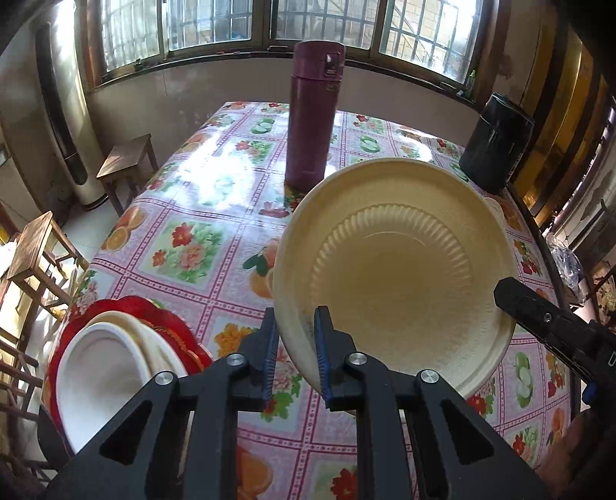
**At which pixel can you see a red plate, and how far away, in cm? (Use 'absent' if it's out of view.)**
(170, 322), 17.6 centimetres

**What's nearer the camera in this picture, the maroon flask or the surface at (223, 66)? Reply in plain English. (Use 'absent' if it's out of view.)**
Checking the maroon flask against the surface at (223, 66), the one with less depth is the maroon flask.

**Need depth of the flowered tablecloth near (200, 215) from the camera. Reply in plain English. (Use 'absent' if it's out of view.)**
The distance between the camera and the flowered tablecloth near (200, 215) comes out to 31.5 centimetres.

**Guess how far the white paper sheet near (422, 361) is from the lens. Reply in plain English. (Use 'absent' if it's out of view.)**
absent

